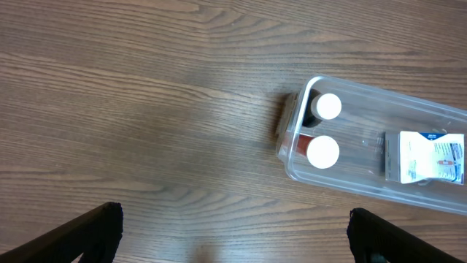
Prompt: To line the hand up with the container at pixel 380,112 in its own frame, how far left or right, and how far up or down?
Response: 247 mm to the right; 72 mm down

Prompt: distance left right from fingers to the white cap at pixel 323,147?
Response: 93 mm to the right

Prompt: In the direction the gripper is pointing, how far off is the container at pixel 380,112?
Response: 302 mm

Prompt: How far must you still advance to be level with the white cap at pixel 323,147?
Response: 144 mm

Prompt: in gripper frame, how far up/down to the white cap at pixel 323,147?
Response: 50 mm down

